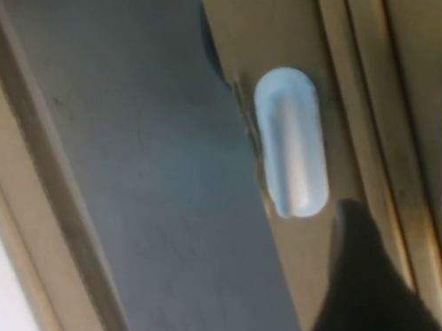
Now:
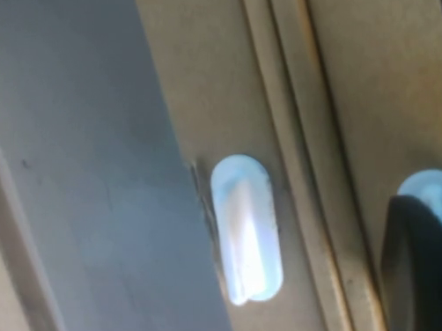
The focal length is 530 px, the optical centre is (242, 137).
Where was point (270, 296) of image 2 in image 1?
[315, 212]
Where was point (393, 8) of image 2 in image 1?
out of view
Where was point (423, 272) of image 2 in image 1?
on the gripper
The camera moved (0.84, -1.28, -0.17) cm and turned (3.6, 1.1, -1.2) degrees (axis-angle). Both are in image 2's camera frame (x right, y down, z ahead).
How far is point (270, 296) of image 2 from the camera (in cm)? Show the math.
Same point in image 1: (315, 212)
Lens distortion: small
With the camera's turn undone = (315, 212) rotated by (-3.6, -1.1, 1.2) degrees = (303, 248)
Parallax in y = 248 − 296 = -48 px
Pixels from centre = 248 − 137 = 111 px
Depth = (focal length × move down − pixels from centre × move ahead) ÷ parallax = (530 × (-1.28) − 111 × (-0.17)) ÷ (-48) = (-678.4 − (-18.87)) ÷ (-48) = -659.53 ÷ (-48) = 13.7 cm
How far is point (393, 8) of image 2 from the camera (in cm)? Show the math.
Same point in image 1: out of view, so can't triangulate
Estimated depth ≈ 10.6 cm
